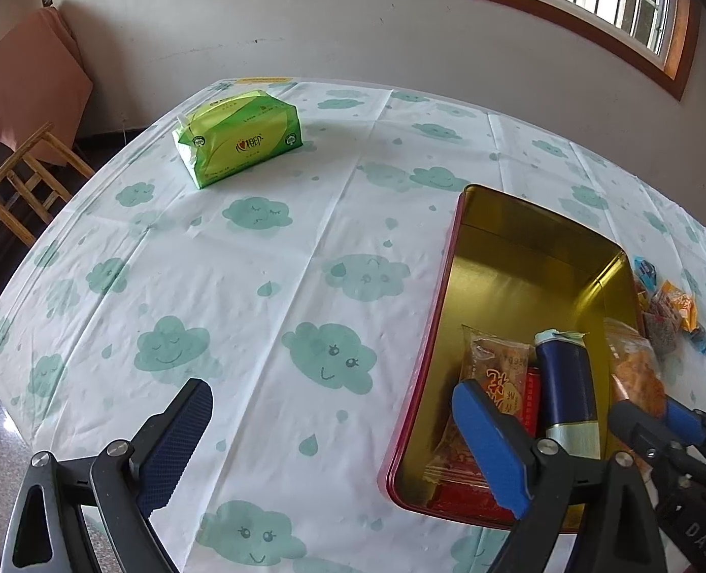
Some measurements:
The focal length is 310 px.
**Question:** Could you estimate how far the point at (348, 64) is from the camera, in millimetres?
**Answer:** 976 mm, roughly.

**Question:** I want to know how far the point at (263, 528) is from the camera. Measure in millimetres.
**Answer:** That's 138 mm.

**Question:** distance from camera to the point at (541, 165), in millimetres?
**Answer:** I'd say 357 mm.

**Question:** Compute the norm of the vector from the point at (263, 528) to the point at (594, 335). Measure in millimetres.
**Answer:** Close to 293 mm.

**Question:** How far from the camera would you say the point at (173, 162) is, in millimetres?
**Answer:** 339 mm from the camera.

**Question:** Estimate, in the real 3D scene, the distance from the point at (541, 165) to the point at (76, 399). Measure in millimetres.
**Answer:** They're about 586 mm apart.

